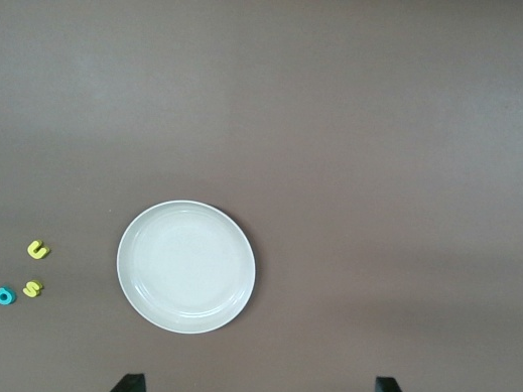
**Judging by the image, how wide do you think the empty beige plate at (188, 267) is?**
7.8 inches.

